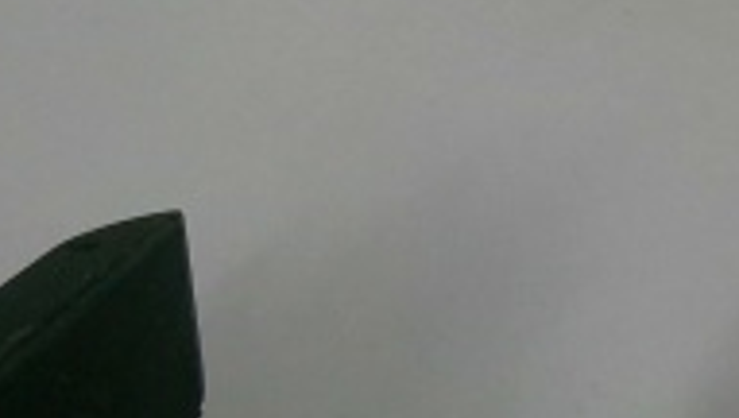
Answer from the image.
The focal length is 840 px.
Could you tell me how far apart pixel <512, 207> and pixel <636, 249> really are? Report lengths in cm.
Approximately 2.7 centimeters
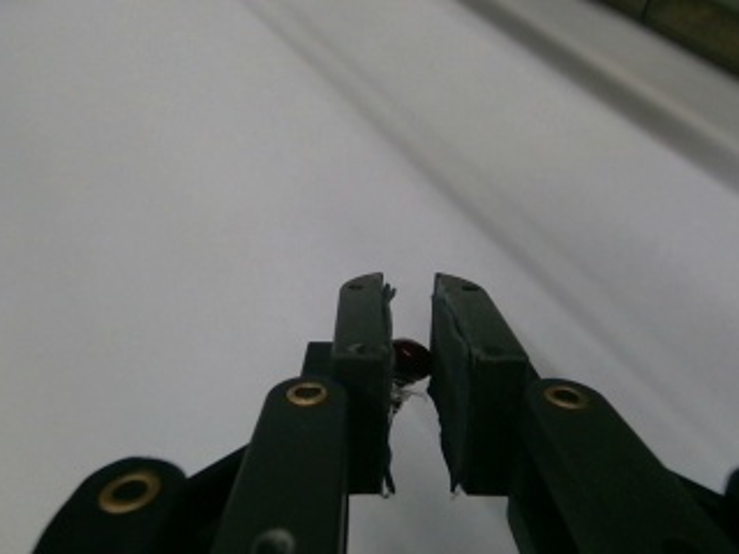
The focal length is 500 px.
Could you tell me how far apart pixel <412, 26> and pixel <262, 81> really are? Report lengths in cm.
Approximately 6.6 centimeters
